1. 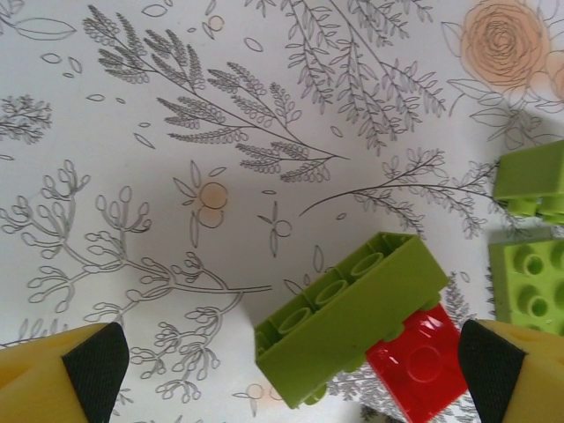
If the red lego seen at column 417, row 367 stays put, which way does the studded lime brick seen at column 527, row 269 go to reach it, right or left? left
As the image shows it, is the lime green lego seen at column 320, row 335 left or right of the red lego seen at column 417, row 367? left
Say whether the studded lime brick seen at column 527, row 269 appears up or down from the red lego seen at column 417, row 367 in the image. up
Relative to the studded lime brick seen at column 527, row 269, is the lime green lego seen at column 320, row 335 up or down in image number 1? down
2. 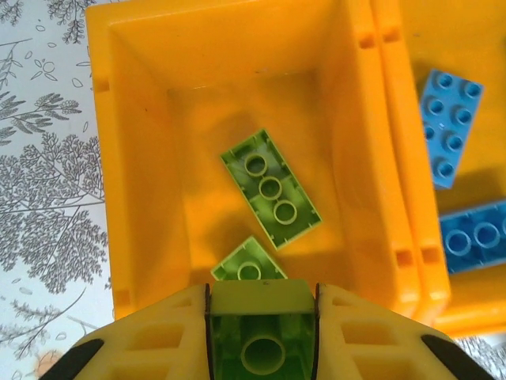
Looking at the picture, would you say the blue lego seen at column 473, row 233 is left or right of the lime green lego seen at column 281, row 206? right
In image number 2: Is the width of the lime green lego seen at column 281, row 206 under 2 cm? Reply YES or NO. NO
